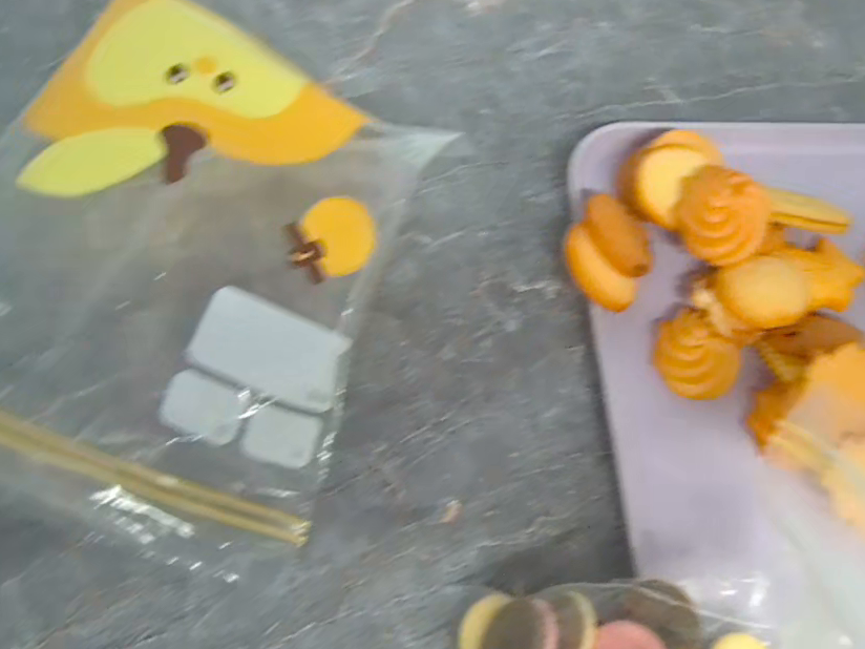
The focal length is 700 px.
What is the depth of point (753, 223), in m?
0.30
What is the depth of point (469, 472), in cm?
29.1
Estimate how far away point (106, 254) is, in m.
0.25
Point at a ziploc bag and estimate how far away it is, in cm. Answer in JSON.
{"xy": [97, 349], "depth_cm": 24.9}
